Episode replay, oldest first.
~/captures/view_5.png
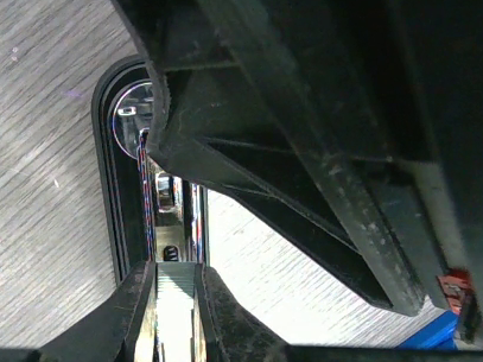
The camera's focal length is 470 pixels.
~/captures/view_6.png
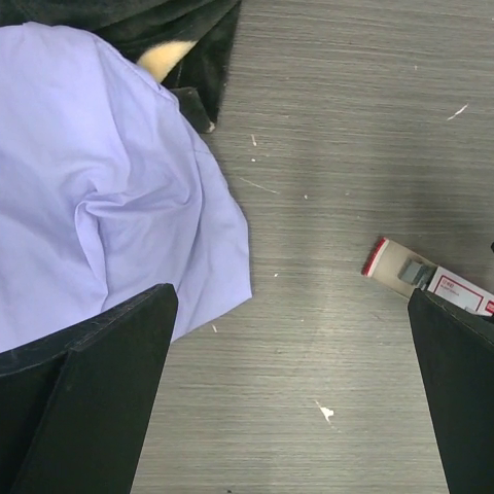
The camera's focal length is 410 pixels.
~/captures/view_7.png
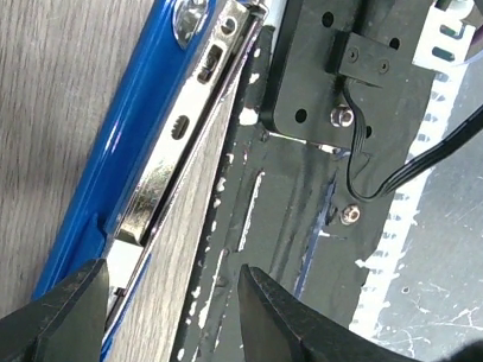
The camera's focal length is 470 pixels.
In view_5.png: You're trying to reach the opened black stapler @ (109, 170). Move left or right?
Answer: left
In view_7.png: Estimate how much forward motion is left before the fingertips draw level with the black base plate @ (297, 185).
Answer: approx. 7.3 centimeters
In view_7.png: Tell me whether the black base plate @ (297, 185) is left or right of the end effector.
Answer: right
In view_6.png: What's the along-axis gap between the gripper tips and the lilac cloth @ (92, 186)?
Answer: approx. 12.9 centimeters
